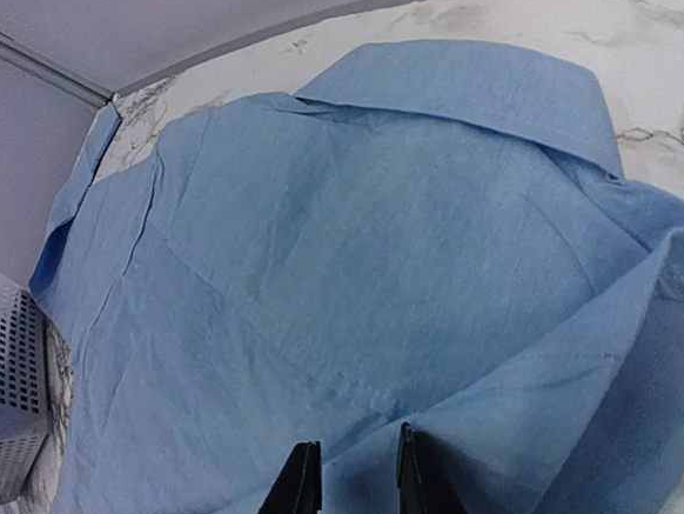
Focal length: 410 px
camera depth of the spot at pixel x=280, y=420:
16 cm
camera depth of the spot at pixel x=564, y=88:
11 cm
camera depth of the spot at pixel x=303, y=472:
7 cm
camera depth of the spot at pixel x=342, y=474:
12 cm
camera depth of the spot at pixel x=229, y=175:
22 cm
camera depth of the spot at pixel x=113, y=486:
22 cm
